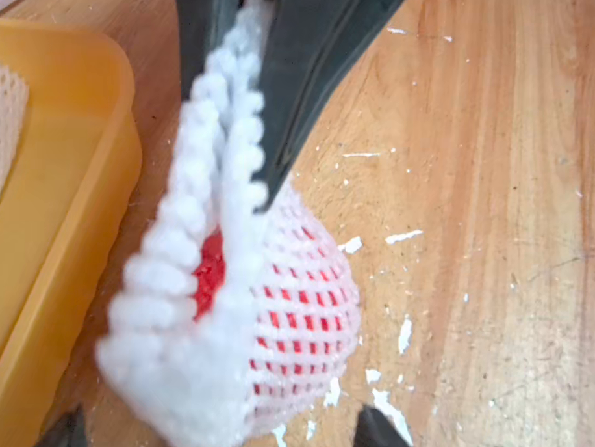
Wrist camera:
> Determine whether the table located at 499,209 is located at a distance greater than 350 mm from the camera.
Nope.
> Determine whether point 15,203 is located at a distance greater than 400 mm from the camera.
Nope.
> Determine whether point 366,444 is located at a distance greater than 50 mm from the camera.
Yep.
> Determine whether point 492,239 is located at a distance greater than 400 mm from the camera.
Nope.
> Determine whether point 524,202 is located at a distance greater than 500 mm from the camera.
Nope.
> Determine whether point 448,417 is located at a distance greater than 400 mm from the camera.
Nope.
